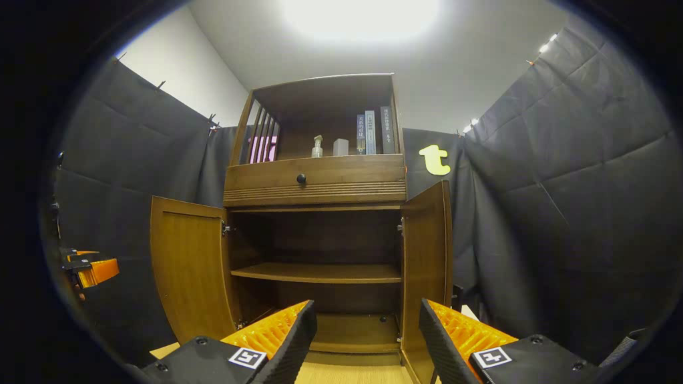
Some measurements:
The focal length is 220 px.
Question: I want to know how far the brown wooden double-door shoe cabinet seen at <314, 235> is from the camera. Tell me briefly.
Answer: 87.2 cm, roughly.

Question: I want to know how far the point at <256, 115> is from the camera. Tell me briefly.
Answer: 81.1 cm, roughly.

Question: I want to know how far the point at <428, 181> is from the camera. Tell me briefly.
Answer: 130.9 cm, roughly.

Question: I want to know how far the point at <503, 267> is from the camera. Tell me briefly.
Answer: 78.0 cm, roughly.

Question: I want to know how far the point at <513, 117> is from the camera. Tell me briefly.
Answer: 75.5 cm, roughly.

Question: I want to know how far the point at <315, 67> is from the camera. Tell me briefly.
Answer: 149.4 cm, roughly.

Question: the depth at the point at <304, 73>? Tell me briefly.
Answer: Depth: 155.7 cm.

